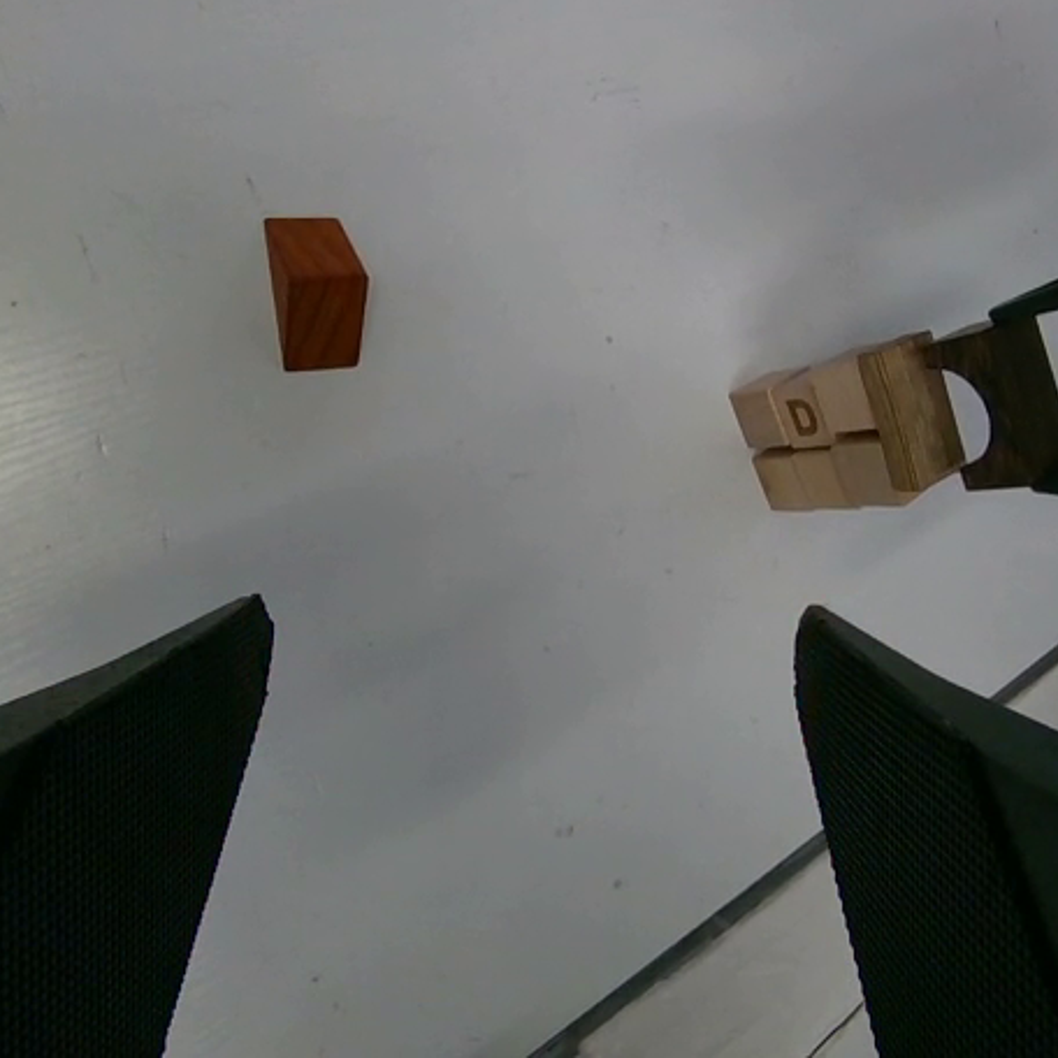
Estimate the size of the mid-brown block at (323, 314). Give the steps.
Real size ≈ 5.6 cm
Edges: (311, 220), (331, 367)
Size in pixels = √((331 - 311)² + (367 - 220)²) = 148 px
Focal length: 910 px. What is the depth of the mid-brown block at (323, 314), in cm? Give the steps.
Depth = focal length × real size / size in pixels = 910 × 5.6 / 148 = 34.4 cm
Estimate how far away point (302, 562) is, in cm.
35.3
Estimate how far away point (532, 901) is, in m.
0.399
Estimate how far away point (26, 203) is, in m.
0.308
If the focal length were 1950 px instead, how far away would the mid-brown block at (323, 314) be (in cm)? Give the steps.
Depth = focal length × real size / size in pixels = 1950 × 5.6 / 148 = 73.8 cm
